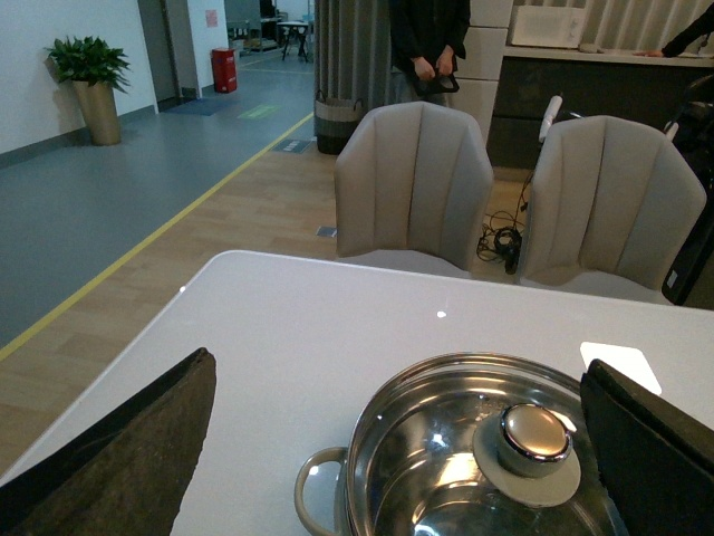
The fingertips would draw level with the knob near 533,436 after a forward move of 11.1 centimeters.
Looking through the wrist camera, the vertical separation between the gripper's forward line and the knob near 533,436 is 15.6 centimeters down.
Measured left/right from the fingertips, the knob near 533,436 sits 10.2 centimeters right.
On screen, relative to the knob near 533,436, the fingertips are higher.
